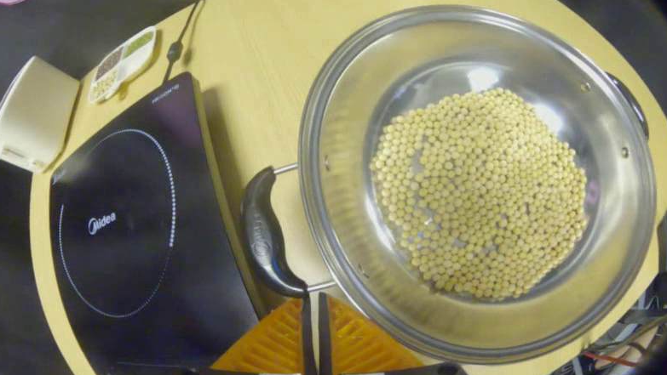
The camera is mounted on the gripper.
What's the camera's distance to point <471, 195>?
Answer: 19.4 cm
Which one is closer up, point <155, 66> or point <247, 204>?
Answer: Point <247, 204>
what depth is point <156, 356> at
Answer: 13.8 cm
Estimate the distance that separates point <471, 195> and point <238, 353>.
Answer: 19.4 cm
